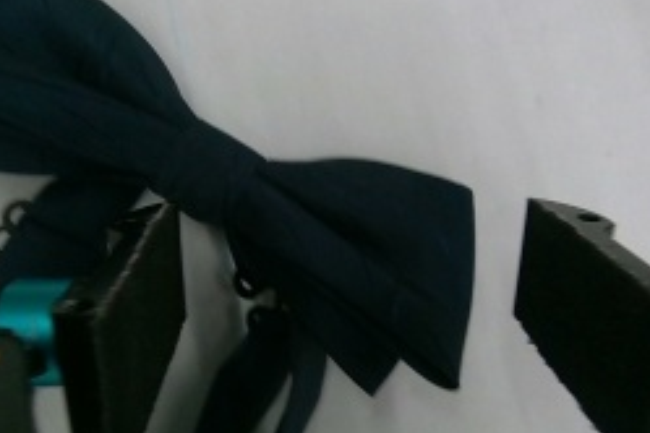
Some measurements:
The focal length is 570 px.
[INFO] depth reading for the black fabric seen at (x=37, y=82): 0.11 metres
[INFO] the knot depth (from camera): 0.11 metres
